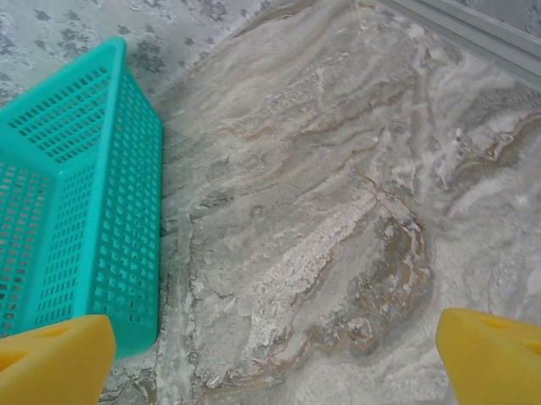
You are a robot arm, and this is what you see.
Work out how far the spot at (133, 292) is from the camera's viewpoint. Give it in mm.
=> Somewhere near 272mm.
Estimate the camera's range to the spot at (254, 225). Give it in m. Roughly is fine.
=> It's 0.30m away.
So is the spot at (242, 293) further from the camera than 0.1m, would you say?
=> yes
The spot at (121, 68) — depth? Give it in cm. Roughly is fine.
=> Approximately 32cm.
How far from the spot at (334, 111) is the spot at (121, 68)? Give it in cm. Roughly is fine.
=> About 21cm, straight-line.
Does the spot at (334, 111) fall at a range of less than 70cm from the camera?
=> yes
